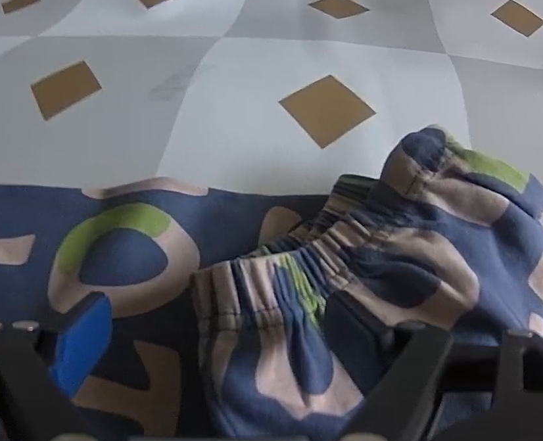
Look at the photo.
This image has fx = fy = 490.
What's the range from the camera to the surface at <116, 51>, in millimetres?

318

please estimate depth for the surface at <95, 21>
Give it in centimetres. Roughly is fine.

40

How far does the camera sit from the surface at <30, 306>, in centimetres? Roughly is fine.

21

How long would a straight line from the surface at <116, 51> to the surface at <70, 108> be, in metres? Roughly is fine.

0.06

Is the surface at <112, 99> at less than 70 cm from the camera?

yes

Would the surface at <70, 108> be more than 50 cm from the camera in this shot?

no

